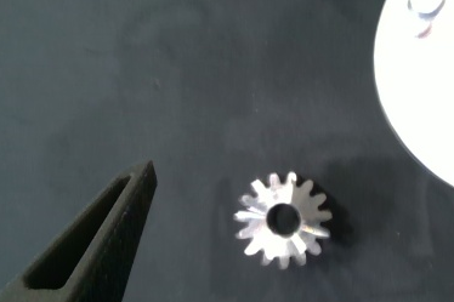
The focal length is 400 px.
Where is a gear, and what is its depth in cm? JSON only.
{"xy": [283, 215], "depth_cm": 17.6}
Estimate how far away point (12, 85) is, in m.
0.209
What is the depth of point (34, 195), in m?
0.210
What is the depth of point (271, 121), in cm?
19.5
